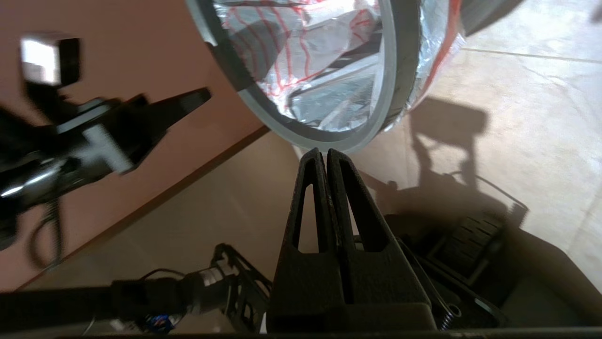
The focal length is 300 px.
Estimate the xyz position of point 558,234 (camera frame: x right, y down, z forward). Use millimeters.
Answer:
(409, 97, 466)

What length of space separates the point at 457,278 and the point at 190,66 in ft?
2.107

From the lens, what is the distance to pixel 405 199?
2.445 feet

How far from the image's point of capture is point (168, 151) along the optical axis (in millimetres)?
662

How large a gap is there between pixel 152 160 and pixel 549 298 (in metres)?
0.803

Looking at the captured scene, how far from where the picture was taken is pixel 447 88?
0.477m

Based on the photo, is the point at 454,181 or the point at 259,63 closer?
the point at 259,63

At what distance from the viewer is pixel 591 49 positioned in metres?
0.314

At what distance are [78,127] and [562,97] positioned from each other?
1.749ft

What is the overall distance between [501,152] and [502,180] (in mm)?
56

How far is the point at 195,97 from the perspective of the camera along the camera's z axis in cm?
31.1

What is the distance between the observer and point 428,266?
1.705ft

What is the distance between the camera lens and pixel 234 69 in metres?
0.372

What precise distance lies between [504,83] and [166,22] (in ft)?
1.893

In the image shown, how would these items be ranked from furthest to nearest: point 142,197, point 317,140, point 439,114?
point 142,197
point 439,114
point 317,140

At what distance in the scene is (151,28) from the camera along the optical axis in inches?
21.90

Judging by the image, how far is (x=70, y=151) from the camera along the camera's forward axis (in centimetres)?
27.9

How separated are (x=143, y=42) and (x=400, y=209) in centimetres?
68.8

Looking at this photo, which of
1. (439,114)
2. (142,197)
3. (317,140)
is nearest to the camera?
(317,140)

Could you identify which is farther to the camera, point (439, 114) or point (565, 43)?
point (439, 114)

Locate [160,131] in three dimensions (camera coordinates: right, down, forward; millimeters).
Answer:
(-143, -42, 310)

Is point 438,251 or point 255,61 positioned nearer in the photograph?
point 255,61

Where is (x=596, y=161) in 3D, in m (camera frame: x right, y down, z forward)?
(0.372, -0.013, 0.370)
